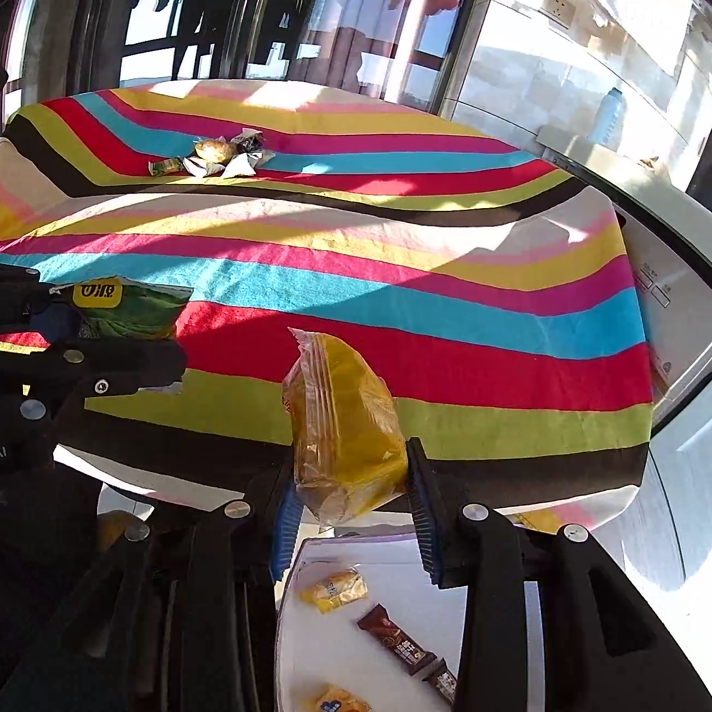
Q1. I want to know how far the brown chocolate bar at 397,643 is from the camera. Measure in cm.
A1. Estimated at 25.9cm.

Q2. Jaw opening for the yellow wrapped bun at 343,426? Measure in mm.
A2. Approximately 38mm.

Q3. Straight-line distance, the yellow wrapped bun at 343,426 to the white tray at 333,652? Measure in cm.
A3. approx 30.5cm

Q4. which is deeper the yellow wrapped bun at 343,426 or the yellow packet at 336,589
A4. The yellow packet, I'd say.

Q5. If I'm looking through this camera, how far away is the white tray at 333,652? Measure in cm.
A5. About 24.9cm from the camera.

